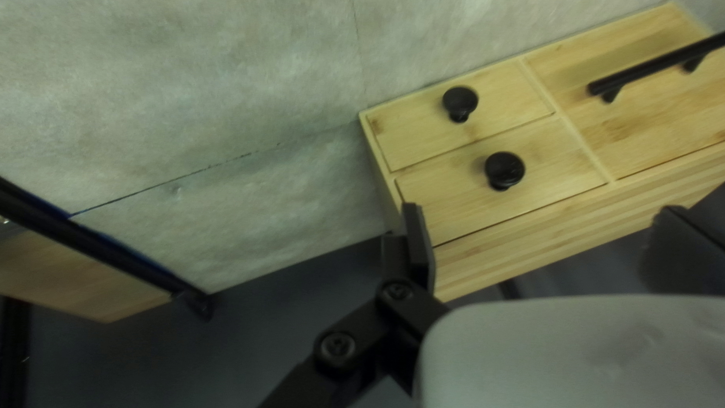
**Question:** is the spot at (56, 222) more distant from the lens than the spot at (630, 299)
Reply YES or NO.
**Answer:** YES

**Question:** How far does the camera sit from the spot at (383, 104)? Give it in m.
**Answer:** 0.387

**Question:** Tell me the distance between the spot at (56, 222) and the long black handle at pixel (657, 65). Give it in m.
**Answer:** 0.540

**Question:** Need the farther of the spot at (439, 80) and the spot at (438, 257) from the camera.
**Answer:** spot at (439, 80)

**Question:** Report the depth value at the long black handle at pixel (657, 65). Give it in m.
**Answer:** 0.330

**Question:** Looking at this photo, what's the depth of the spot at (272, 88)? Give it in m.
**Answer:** 0.336

